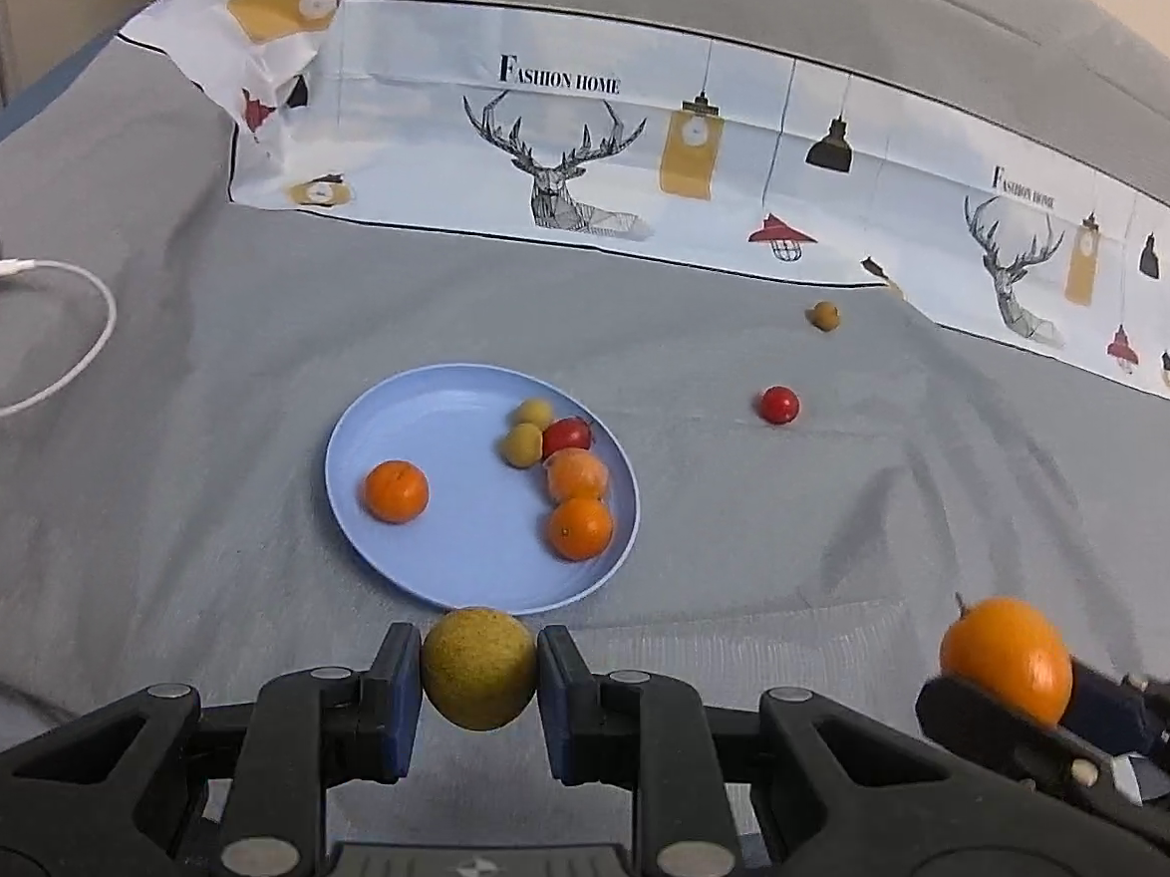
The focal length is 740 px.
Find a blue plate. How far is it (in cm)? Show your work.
Position in the image: (396, 416)
Edges: (324, 479), (639, 497)
Apparent size = sqrt((639 - 324)**2 + (497 - 479)**2) = 316 px
Real size ~ 19.6 cm
Depth = focal length * real size / apparent size = 740 * 19.6 / 316 = 45.9 cm
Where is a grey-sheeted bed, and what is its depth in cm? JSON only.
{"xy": [206, 356], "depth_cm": 50.2}
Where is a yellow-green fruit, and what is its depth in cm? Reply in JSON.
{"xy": [480, 667], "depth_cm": 12.2}
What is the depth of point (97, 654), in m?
0.329
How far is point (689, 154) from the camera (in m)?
0.735
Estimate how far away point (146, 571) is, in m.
0.391
